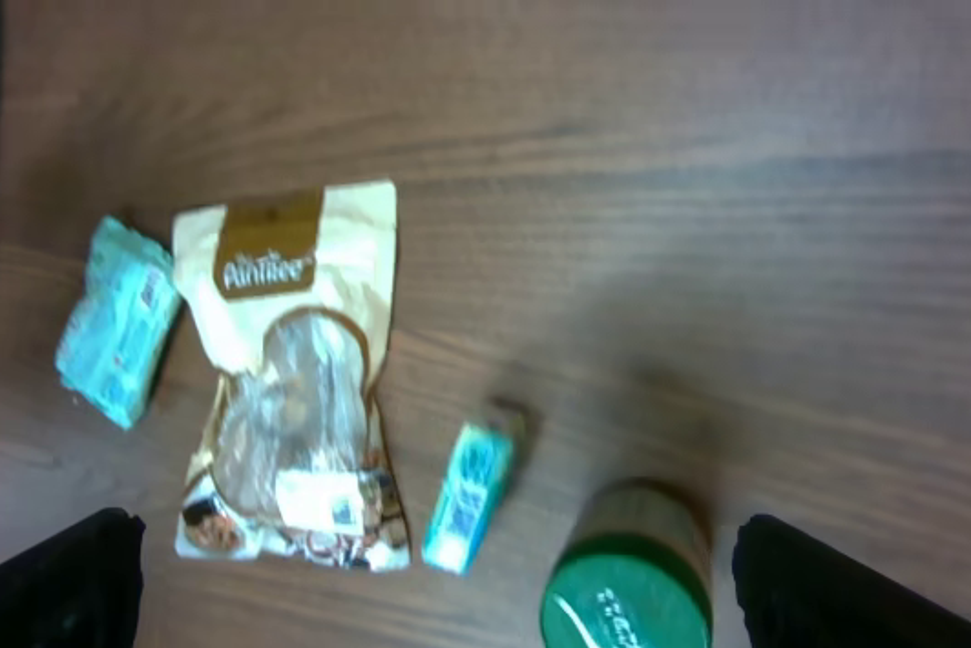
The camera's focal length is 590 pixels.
Based on this wrist cam shot, is the green-lidded jar left of where the TCP is now? Write 1 for yes and 0 for no. -> 0
by how far is the green-lidded jar above or below the gripper axis in the wrist cam image
(Unit: millimetres) -> down 116
50 millimetres forward along the gripper axis — would that still leave it short of the green-lidded jar? Write 1 for yes and 0 for no. -> 1
